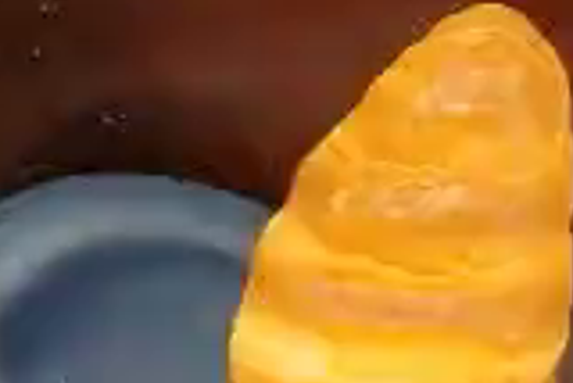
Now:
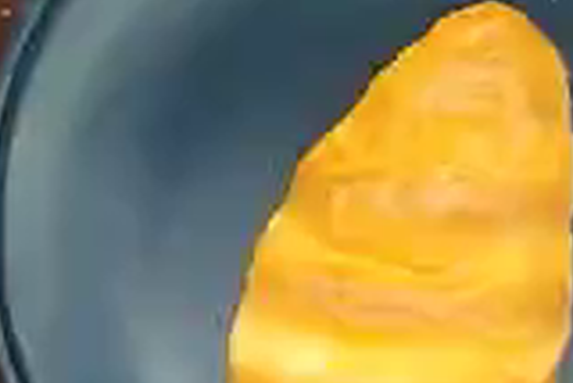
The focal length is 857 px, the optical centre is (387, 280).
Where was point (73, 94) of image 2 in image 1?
out of view
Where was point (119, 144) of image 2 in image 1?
out of view
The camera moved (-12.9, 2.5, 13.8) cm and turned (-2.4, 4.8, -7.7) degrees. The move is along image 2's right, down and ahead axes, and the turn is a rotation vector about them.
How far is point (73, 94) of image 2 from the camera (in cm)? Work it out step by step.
Same point in image 1: out of view, so can't triangulate
Depth ≈ 18.3 cm
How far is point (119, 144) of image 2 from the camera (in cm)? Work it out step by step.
Same point in image 1: out of view, so can't triangulate
Depth ≈ 18.9 cm
